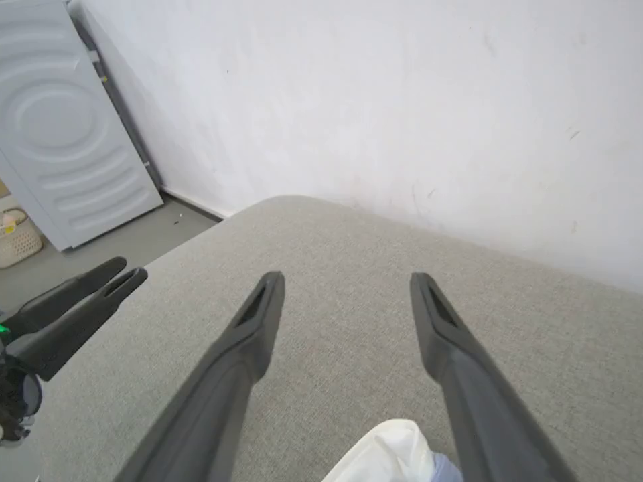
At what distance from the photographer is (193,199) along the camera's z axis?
1.656 metres

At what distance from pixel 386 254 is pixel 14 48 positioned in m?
1.776

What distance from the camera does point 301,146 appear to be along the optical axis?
79.5 cm

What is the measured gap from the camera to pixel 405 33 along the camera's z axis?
46.5 cm

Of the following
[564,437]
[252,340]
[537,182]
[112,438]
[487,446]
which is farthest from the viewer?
[537,182]

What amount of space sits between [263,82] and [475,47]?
0.503 metres

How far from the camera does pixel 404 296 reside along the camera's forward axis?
366mm

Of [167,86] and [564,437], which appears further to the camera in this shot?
[167,86]

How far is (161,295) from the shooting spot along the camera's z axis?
0.468 m

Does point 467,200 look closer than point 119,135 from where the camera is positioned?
Yes

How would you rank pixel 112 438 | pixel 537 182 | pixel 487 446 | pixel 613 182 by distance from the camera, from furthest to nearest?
pixel 537 182
pixel 613 182
pixel 112 438
pixel 487 446

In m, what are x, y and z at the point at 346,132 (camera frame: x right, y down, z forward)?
(0.051, -0.217, 0.657)

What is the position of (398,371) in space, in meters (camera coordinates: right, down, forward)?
(0.068, 0.116, 0.287)

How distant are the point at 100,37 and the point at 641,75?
5.850ft

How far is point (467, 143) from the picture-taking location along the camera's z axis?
0.483 meters

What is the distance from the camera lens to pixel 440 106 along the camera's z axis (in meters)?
0.484

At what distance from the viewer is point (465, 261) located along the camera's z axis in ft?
1.339

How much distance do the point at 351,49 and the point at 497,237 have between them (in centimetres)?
39.9

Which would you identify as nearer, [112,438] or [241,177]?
[112,438]

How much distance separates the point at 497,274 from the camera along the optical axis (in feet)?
1.234

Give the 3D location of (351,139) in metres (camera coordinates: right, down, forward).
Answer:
(0.060, -0.203, 0.657)

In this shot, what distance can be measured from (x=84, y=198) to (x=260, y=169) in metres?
1.191

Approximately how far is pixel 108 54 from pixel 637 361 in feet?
6.113
